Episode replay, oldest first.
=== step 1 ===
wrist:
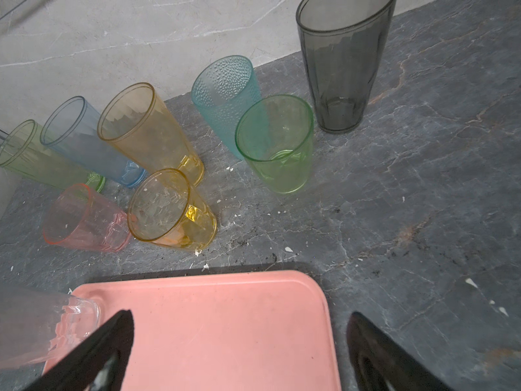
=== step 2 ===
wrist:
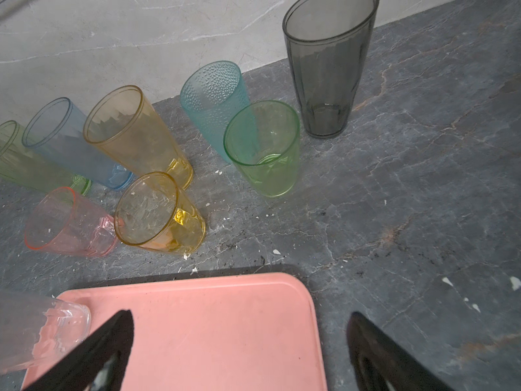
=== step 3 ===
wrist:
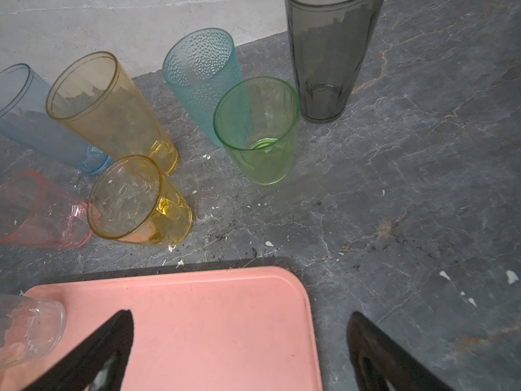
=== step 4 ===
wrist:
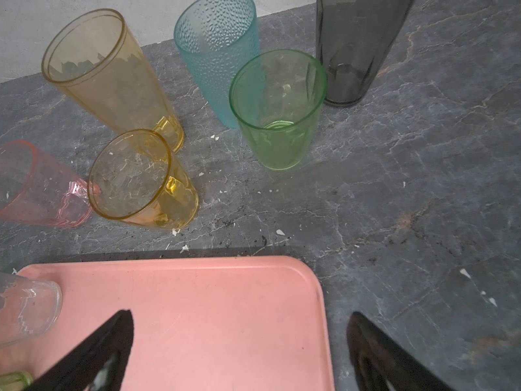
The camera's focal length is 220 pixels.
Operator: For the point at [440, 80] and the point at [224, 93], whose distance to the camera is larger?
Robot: The point at [440, 80], it's more distant.
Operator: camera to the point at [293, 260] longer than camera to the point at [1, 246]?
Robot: no
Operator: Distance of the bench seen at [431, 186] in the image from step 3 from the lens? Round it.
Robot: I'd estimate 10 inches.
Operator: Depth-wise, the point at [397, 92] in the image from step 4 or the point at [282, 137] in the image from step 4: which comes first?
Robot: Closer: the point at [282, 137] in the image from step 4
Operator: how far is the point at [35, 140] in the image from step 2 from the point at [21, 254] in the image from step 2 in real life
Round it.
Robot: Roughly 10 inches.
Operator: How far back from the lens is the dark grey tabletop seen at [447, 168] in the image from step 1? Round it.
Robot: Roughly 10 inches from the viewpoint.
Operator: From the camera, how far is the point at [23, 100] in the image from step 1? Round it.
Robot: About 19 inches from the camera.
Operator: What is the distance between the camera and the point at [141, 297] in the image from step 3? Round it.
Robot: Around 10 inches.
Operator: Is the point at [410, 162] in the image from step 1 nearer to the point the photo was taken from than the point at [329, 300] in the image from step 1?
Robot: no
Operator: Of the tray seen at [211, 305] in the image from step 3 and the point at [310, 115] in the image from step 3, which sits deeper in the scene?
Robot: The point at [310, 115] in the image from step 3, by depth.
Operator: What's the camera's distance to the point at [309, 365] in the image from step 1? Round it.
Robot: Depth: 8 inches.
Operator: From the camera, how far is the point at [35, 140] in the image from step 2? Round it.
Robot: About 11 inches.
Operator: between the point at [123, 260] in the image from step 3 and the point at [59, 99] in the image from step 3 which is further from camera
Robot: The point at [123, 260] in the image from step 3, I'd say.
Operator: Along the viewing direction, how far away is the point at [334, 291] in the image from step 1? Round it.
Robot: About 9 inches.
